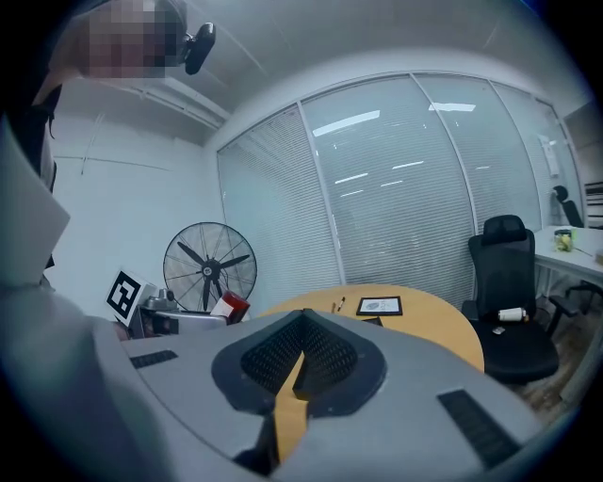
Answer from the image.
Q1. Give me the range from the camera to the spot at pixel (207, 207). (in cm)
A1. about 137.5 cm

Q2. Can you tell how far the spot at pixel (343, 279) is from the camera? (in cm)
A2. about 103.2 cm

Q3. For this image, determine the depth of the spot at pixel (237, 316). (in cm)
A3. about 17.5 cm

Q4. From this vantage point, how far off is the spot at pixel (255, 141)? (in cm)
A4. about 119.0 cm

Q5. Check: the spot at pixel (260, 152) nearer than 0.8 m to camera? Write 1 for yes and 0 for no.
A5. 0

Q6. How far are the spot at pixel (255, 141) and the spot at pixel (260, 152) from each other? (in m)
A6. about 0.158 m

